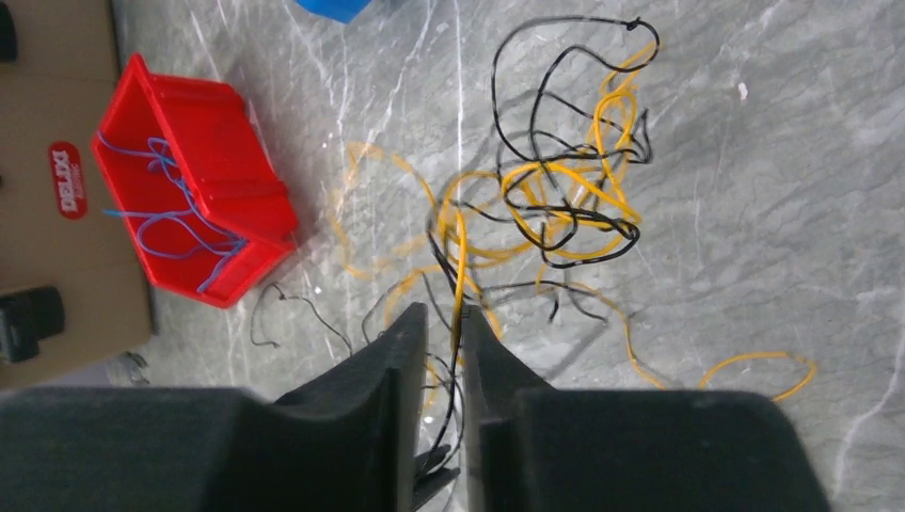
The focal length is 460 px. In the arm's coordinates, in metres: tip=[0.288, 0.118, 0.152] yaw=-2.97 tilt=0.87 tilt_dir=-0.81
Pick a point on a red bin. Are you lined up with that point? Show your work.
Red bin: at (187, 111)
Spot straight below the gripper: (589, 248)
Offset right in the picture ≈ -0.295 m
Offset up in the picture ≈ 0.091 m
Picture right, in the arm's axes = (cos(yaw), sin(yaw)) = (cos(-2.97), sin(-2.97)) = (-0.985, -0.171)
Picture up, in the arm's axes = (-sin(yaw), cos(yaw)) = (0.171, -0.985)
Move = offset right * picture right + offset up * picture up = -0.295 * (-0.985, -0.171) + 0.091 * (0.171, -0.985) = (0.306, -0.039) m
New position = tip + move = (0.288, 0.118) + (0.306, -0.039) = (0.594, 0.079) m
Length of the move = sqrt(0.306^2 + (-0.039)^2) = 0.308 m
Lined up (within 0.02 m)? 0.308 >= 0.02, so no
